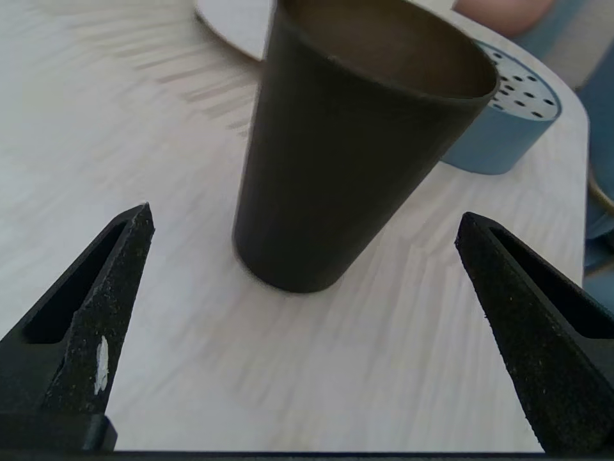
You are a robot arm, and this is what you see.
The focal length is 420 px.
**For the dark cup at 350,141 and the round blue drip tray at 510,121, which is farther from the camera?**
The round blue drip tray.

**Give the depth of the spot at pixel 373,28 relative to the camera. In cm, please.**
17.4 centimeters.

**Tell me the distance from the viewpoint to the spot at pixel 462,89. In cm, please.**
15.9 centimeters.

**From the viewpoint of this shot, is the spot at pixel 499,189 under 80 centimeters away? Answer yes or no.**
Yes.

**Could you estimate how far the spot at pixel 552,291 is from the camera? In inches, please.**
3.9 inches.

